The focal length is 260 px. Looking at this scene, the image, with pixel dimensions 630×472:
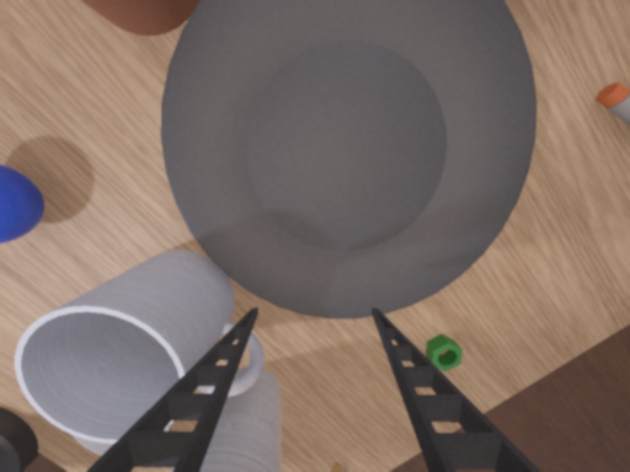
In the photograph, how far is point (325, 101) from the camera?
0.590 feet

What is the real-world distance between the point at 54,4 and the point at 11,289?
0.22 m

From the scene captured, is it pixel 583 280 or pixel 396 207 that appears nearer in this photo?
pixel 396 207

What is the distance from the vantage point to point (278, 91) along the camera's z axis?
178 millimetres

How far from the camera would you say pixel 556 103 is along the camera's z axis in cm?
18.6

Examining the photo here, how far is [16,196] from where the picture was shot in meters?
0.17

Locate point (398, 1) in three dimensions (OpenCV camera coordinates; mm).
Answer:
(52, -147, 160)

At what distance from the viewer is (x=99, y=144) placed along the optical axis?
0.19 m

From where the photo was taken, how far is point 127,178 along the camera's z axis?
19.5 cm

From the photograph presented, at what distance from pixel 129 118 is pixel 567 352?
1.388 feet

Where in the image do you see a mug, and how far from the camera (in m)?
(117, 357), 0.185 m

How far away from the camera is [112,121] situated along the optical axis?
0.18m

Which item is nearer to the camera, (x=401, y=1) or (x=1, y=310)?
(x=401, y=1)

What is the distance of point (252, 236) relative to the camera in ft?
0.65

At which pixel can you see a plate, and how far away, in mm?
(347,144), 187 mm

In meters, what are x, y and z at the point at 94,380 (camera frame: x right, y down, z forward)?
(-0.143, 0.093, 0.165)

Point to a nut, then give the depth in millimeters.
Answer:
[448,355], 233 millimeters

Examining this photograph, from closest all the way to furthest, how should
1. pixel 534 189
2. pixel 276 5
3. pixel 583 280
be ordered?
pixel 276 5
pixel 534 189
pixel 583 280

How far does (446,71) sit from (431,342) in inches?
8.50

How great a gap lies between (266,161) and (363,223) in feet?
0.29

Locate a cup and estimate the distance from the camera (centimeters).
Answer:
(247, 430), 17.5 centimeters
